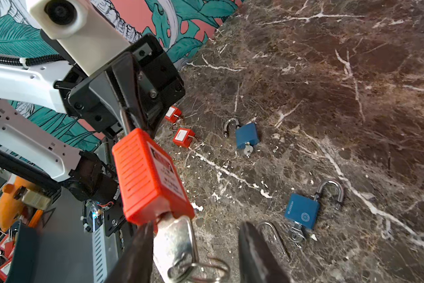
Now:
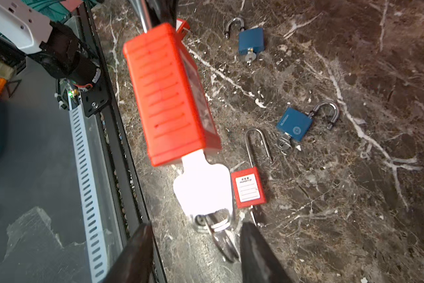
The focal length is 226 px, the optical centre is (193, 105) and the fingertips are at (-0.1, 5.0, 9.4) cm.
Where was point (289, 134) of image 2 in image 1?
[299, 223]
